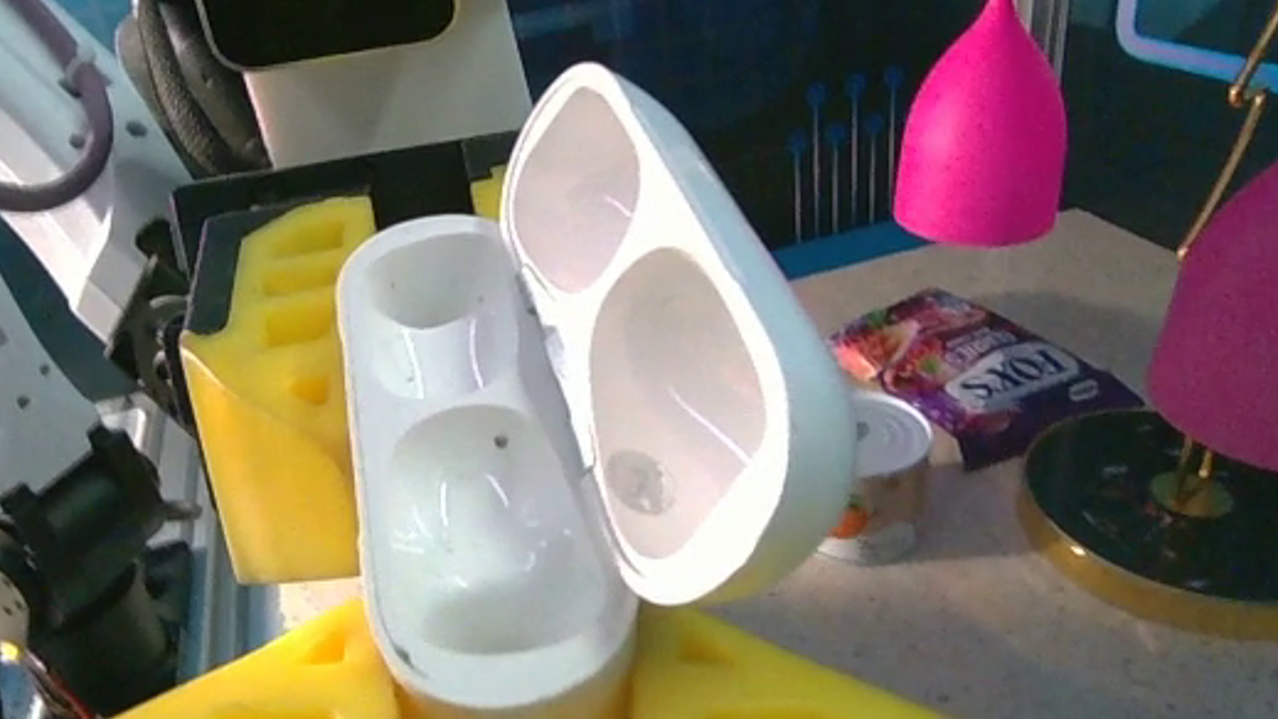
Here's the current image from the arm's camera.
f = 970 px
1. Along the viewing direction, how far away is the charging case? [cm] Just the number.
7.4
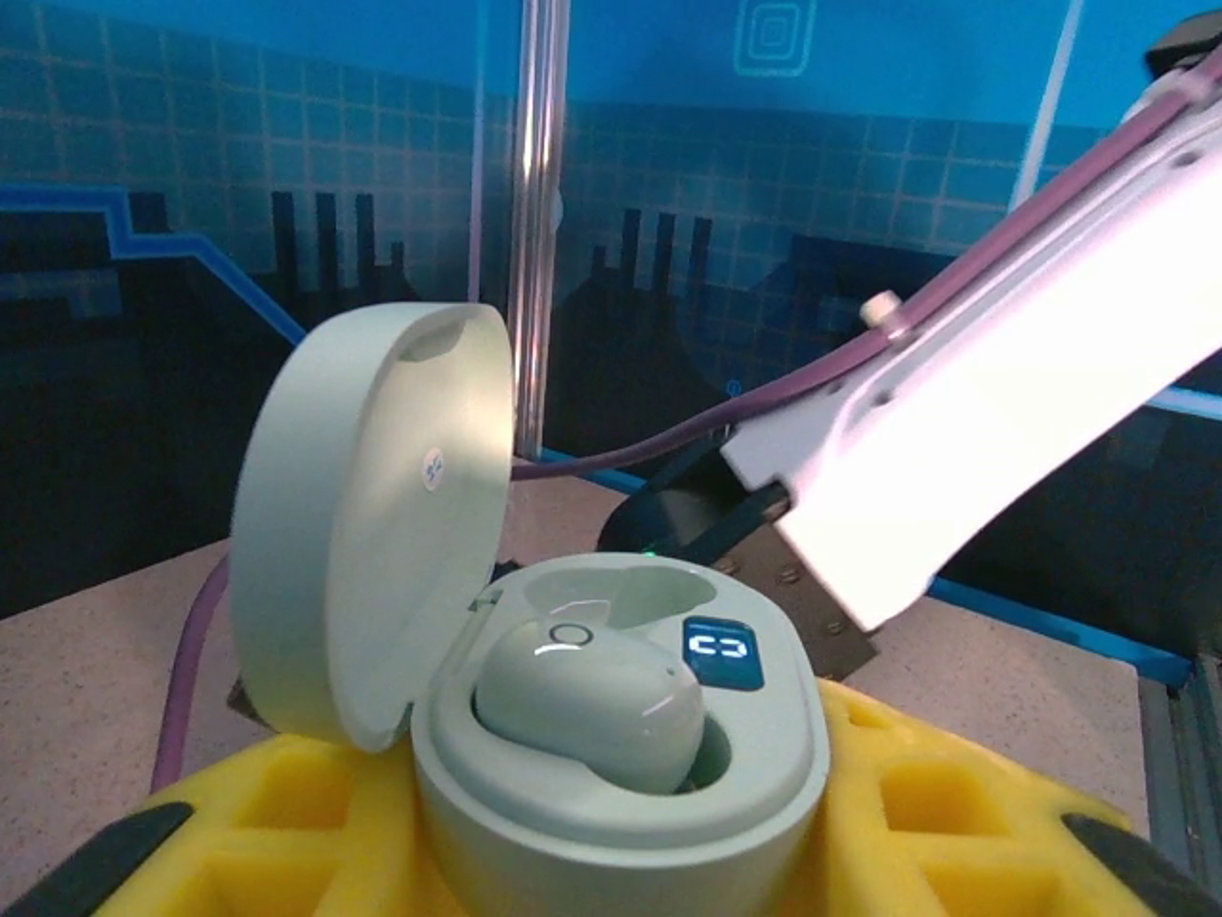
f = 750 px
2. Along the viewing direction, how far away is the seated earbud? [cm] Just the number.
6.2
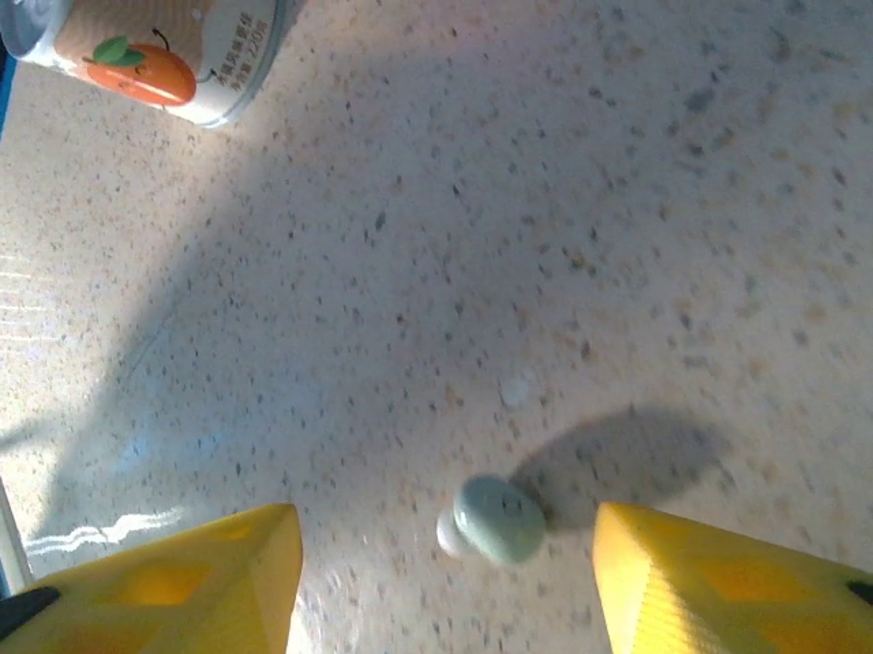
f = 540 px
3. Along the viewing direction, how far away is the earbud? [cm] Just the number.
11.2
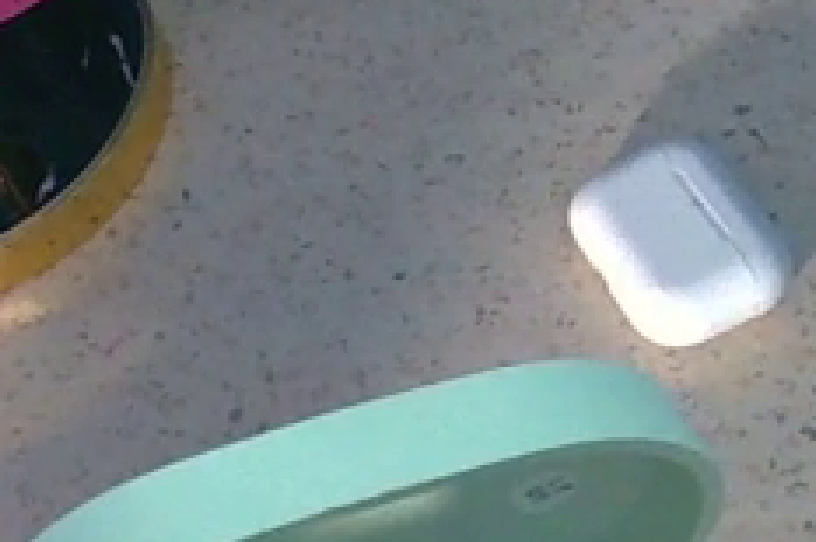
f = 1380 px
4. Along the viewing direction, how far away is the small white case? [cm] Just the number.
35.9
